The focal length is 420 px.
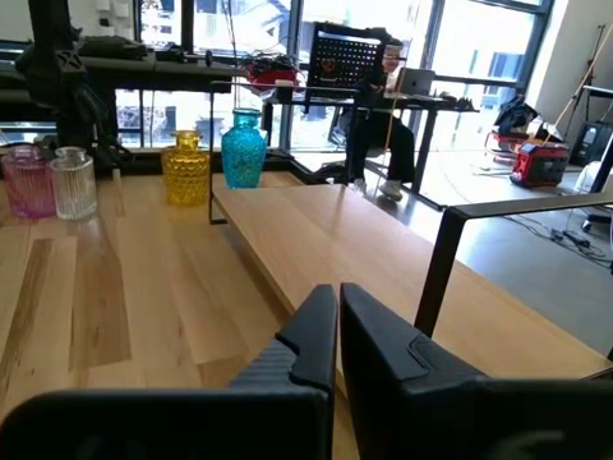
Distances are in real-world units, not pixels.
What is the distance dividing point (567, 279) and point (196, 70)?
7.688 ft

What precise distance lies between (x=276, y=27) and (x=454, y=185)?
2095mm

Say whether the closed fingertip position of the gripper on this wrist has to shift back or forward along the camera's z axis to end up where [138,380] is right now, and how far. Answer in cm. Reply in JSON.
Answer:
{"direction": "forward", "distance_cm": 18.6}

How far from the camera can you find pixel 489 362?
0.946ft

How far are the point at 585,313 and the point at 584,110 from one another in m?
3.455

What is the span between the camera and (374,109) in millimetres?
2764

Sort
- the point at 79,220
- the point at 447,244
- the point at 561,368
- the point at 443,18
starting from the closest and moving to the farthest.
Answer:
1. the point at 447,244
2. the point at 561,368
3. the point at 79,220
4. the point at 443,18

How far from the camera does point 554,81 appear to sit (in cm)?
441.5

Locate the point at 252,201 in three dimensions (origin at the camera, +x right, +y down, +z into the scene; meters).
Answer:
(-0.068, -0.036, 0.519)

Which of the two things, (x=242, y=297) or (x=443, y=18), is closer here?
(x=242, y=297)

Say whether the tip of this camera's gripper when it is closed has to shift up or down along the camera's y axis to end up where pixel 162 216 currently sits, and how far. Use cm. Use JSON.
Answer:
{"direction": "up", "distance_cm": 3.7}

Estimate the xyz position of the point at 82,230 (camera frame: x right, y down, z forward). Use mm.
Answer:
(-272, 1, 494)

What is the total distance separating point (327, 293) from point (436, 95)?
10.816 ft

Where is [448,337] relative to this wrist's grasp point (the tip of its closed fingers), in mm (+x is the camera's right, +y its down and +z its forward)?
(97, 61, 198)

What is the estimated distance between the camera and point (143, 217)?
54.8cm

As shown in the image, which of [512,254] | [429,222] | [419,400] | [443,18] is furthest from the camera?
[443,18]

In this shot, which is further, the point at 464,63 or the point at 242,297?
the point at 464,63

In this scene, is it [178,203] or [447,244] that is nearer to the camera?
[447,244]

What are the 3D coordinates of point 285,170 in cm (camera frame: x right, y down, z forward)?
(-4.2, -11.6, 81.4)

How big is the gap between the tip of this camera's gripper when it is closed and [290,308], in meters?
0.224

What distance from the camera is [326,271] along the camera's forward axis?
38.1cm

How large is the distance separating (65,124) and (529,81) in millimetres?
4980

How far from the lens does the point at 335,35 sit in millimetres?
2384

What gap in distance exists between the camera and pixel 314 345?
0.070 m

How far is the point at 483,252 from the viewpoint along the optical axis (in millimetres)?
2656

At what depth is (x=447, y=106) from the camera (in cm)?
296.4

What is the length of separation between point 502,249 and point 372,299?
2897mm
